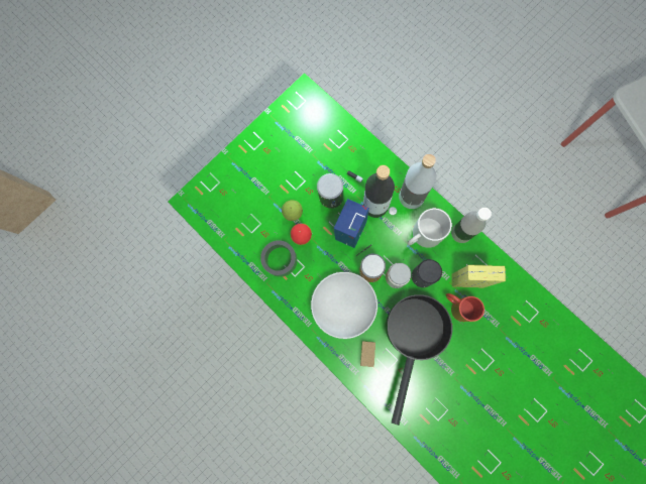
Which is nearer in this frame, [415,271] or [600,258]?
[415,271]

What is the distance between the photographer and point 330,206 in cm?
134.1

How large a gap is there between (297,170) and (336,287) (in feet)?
1.247

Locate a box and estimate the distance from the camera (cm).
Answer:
(367, 354), 125.6 cm

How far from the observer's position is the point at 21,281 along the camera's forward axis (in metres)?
2.150

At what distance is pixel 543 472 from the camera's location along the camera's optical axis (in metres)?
1.203

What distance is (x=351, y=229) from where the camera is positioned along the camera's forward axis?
1.192 metres

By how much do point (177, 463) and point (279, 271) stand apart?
120.4 centimetres

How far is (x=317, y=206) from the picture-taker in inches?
54.08

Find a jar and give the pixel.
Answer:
[398, 275]

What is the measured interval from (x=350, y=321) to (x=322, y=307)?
9.0cm

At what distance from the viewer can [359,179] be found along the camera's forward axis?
136.8cm

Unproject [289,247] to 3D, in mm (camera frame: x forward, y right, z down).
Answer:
(1306, -97, 16)

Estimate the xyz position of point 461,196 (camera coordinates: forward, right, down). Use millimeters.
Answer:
(2110, 643, -213)

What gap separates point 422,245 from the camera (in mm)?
1323

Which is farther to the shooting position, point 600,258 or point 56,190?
point 56,190

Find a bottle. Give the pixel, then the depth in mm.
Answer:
(418, 183), 1155 mm

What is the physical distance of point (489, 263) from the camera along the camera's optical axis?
51.70 inches

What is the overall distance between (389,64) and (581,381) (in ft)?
5.457
